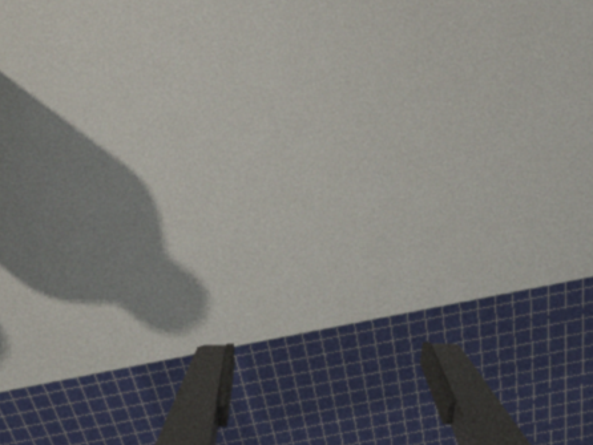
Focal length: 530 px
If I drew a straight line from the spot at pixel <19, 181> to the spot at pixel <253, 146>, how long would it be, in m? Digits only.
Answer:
0.108
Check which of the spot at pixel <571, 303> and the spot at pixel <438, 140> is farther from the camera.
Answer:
spot at pixel <571, 303>
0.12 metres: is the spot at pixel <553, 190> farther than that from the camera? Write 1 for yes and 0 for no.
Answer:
1
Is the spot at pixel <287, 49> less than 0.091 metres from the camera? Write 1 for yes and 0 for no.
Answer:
0
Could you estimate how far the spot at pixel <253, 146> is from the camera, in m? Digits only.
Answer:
0.242
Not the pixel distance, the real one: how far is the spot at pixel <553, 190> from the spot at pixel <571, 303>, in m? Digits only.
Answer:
1.040
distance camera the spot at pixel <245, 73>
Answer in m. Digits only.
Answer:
0.229
